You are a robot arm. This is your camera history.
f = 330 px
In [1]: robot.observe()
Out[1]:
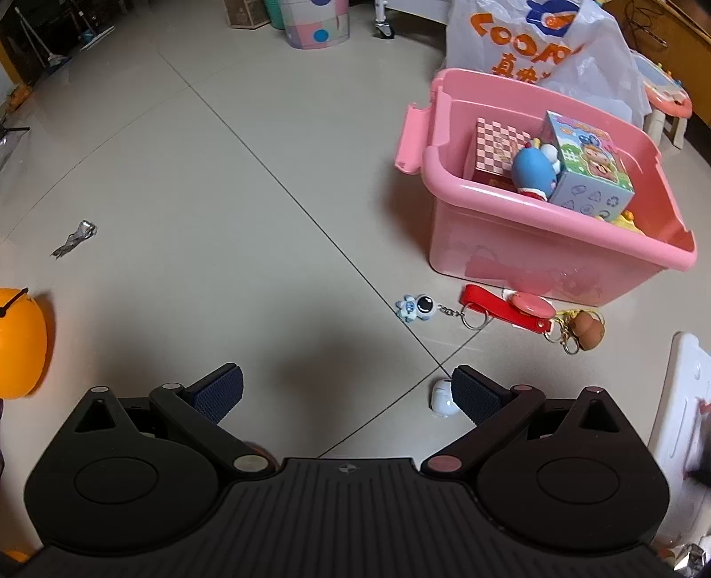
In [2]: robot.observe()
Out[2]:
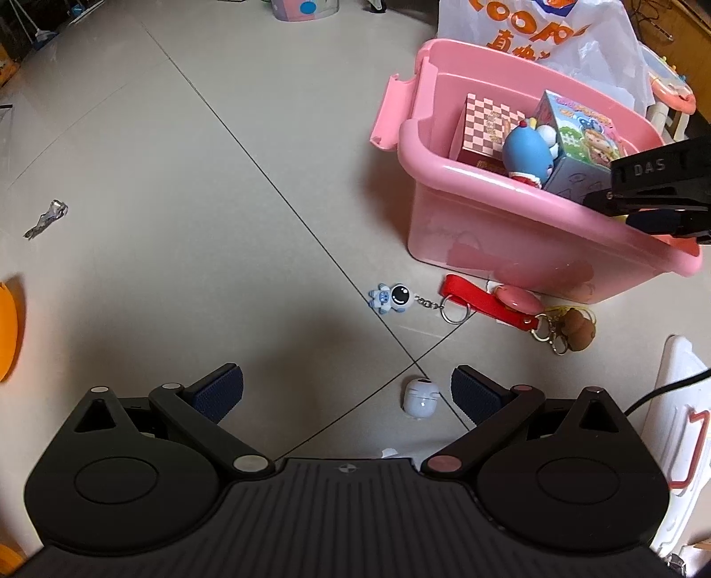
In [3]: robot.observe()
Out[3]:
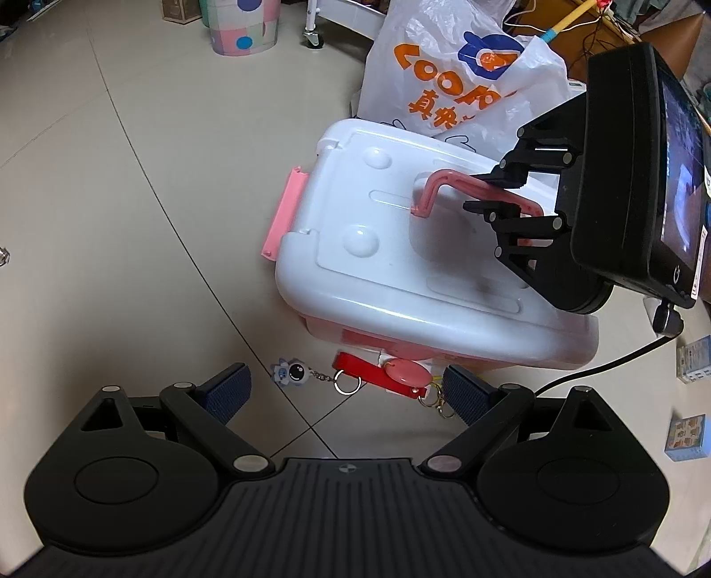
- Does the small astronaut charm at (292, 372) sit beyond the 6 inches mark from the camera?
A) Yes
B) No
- A)
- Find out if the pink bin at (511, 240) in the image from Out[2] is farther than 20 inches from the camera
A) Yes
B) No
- B)
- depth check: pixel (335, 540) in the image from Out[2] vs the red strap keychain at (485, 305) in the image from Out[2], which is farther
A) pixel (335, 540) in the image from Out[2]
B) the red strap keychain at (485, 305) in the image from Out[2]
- B)
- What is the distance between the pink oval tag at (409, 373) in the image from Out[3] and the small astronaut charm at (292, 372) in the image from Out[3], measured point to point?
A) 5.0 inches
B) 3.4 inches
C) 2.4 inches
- A)
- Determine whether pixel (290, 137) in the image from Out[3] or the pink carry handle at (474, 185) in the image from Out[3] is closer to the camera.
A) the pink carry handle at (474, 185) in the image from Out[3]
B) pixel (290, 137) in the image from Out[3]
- A)
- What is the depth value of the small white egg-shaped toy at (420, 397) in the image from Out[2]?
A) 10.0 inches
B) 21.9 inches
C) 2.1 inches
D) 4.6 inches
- A)
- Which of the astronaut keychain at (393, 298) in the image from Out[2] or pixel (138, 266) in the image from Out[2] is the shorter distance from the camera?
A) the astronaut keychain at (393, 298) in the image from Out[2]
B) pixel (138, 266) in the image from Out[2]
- A)
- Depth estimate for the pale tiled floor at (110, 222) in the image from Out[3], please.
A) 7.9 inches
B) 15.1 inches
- B)
